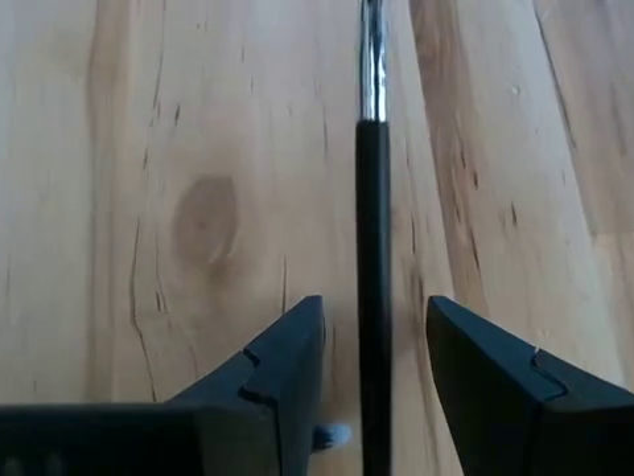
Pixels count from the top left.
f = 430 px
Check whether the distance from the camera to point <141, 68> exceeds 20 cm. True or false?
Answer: False.
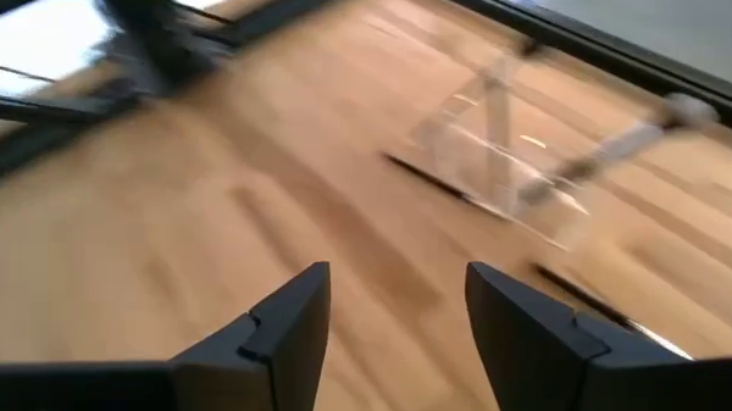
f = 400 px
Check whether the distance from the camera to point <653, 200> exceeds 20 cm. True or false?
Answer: True.
